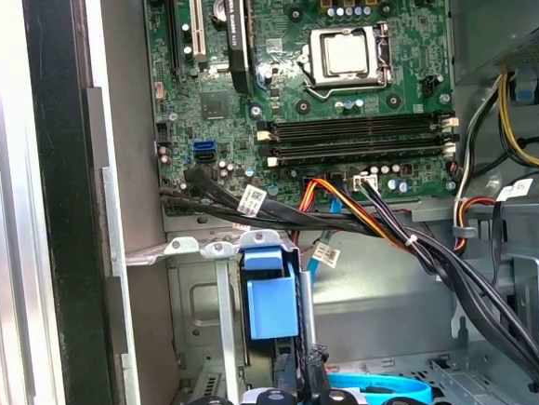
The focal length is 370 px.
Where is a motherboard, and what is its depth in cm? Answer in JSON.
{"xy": [280, 93], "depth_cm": 29.9}
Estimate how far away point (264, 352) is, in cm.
16.5
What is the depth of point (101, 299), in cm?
14.3
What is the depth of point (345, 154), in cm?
28.9
